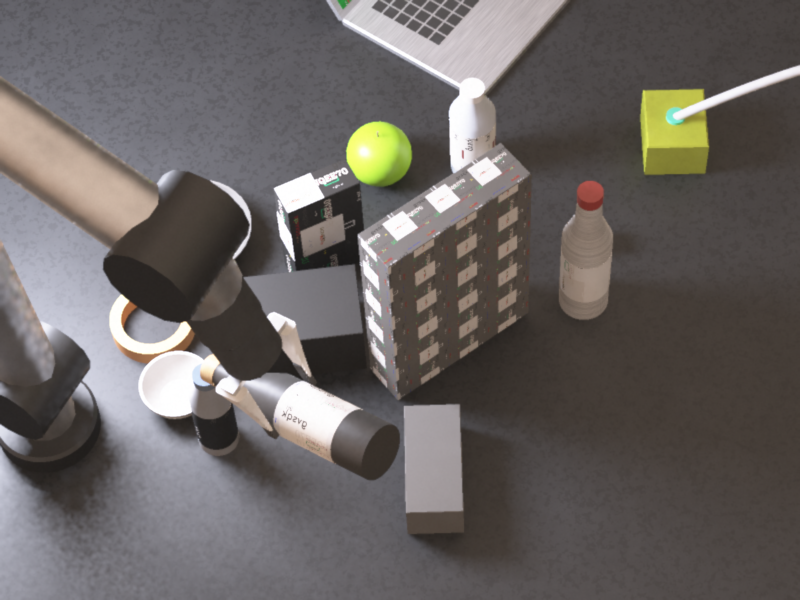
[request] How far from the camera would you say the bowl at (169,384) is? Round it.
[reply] 9 feet.
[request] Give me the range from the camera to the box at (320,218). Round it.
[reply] 9 feet.
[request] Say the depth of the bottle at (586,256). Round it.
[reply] 8 feet.
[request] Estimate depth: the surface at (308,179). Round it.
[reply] 8 feet.
